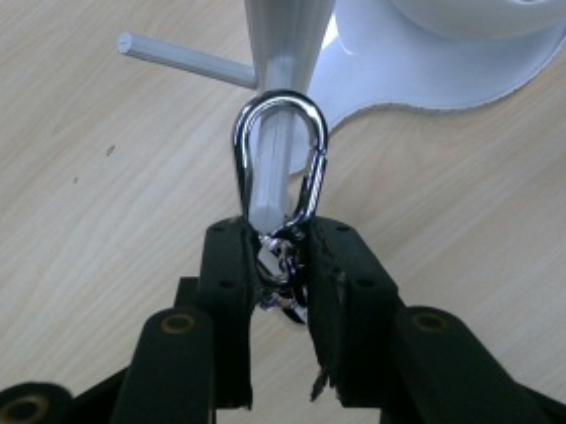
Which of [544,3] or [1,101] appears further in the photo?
[1,101]

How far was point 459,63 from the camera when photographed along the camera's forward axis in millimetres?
297

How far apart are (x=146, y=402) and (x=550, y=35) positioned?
336 mm

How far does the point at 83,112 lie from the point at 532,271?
331 mm

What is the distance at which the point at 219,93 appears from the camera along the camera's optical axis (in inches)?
11.97

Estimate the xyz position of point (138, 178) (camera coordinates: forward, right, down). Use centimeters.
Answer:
(30.3, -10.3, -2.4)

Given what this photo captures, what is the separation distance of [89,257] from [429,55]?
0.269m

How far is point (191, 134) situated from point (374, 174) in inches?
5.13

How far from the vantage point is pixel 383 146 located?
0.308 m

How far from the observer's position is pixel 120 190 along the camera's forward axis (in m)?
0.303

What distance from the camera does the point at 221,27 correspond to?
0.995 ft

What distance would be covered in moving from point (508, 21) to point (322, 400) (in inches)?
10.19

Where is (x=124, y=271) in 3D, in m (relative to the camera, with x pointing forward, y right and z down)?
(0.304, -0.114, 0.043)

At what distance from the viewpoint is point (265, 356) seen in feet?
1.017

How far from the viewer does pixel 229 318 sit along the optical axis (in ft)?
0.247

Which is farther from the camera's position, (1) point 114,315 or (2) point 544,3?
(1) point 114,315

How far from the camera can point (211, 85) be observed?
30.4cm

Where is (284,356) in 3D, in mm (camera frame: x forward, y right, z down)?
(310, 0, 103)

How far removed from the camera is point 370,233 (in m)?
0.310

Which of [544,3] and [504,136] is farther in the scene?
[504,136]

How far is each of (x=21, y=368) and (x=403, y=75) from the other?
0.339 metres
